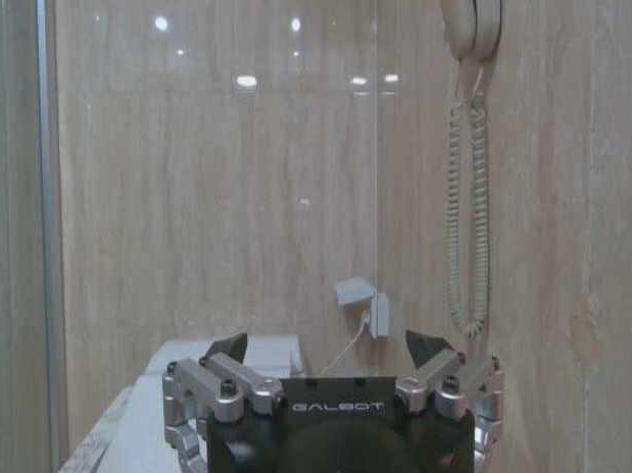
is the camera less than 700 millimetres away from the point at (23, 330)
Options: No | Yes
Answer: No
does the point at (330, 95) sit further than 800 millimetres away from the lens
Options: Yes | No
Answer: Yes
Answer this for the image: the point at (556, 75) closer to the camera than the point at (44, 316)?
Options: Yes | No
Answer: Yes
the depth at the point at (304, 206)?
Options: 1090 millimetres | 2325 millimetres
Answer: 1090 millimetres
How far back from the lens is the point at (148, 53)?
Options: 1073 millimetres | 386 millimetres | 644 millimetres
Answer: 1073 millimetres
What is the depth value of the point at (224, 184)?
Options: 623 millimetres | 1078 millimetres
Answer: 1078 millimetres
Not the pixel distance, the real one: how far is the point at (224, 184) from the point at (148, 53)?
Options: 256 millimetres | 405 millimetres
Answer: 405 millimetres
